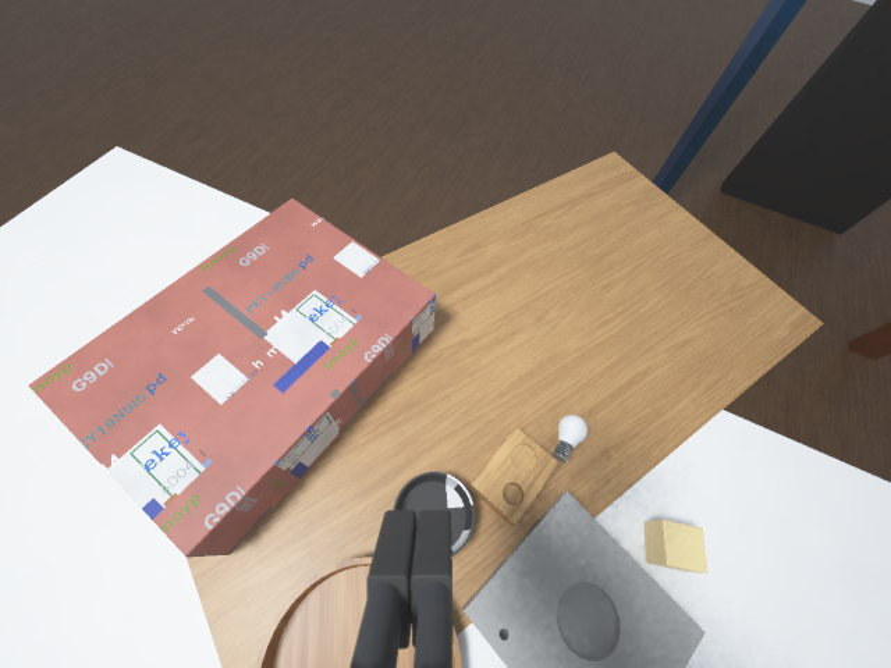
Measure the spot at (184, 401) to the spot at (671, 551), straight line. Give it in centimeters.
37 cm
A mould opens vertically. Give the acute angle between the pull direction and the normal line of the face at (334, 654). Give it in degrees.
0°
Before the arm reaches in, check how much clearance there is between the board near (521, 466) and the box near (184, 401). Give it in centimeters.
11 cm
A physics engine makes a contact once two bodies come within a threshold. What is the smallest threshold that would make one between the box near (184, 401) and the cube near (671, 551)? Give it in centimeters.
25 cm
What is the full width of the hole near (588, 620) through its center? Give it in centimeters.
5 cm
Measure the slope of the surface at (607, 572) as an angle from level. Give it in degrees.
0°
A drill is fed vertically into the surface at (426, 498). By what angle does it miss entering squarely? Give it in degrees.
0°
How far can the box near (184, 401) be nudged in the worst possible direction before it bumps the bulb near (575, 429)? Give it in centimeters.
15 cm
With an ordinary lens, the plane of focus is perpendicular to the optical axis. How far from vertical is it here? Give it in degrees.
62°
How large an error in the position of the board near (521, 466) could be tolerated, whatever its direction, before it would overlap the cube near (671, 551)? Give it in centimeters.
8 cm
